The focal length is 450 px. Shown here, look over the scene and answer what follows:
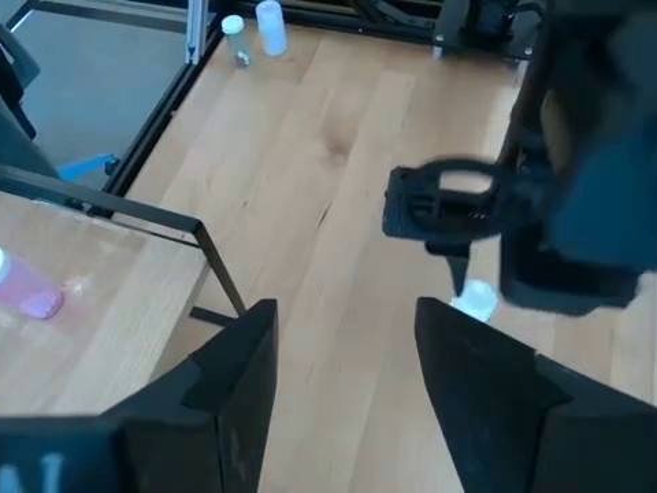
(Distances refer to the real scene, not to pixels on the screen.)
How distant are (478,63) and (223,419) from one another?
0.604 metres

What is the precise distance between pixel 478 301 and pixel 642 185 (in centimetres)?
22.3

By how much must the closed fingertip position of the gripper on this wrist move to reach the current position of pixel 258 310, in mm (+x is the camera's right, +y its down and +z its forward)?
(-22, -3, -13)

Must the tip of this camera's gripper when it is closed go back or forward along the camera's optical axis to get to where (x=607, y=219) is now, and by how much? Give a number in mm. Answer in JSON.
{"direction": "forward", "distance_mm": 44}

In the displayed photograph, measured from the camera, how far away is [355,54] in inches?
23.19

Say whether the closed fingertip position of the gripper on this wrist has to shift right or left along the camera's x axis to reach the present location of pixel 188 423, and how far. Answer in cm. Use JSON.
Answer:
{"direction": "left", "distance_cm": 2.3}

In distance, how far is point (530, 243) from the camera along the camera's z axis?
0.219 meters

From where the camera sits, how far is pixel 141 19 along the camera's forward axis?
1.959 m

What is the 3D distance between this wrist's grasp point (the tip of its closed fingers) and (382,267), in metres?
0.338

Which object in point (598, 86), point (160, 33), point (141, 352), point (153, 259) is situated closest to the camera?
point (598, 86)

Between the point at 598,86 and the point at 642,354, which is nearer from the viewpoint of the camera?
the point at 598,86

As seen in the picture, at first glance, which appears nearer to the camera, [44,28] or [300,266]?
[300,266]

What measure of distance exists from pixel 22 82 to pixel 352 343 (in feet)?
3.455

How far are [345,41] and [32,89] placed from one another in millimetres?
1808

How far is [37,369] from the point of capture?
0.267 m

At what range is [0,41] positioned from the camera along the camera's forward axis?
3.273ft

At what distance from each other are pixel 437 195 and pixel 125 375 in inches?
8.73

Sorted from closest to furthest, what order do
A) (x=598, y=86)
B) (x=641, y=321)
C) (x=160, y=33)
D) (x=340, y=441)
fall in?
(x=598, y=86) → (x=340, y=441) → (x=641, y=321) → (x=160, y=33)

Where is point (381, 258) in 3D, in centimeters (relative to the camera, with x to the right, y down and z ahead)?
(5.3, 1.2, 45.0)

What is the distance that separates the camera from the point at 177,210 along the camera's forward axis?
0.495 meters

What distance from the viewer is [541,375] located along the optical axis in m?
0.067

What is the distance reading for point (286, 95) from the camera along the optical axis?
1.848 feet

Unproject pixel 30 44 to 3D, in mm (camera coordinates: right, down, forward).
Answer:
(-1379, -935, 1953)

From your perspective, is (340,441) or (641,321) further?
(641,321)

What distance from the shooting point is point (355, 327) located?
0.418m

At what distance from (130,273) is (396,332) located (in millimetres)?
239

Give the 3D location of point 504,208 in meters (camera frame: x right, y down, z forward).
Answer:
(0.095, -0.020, 0.240)
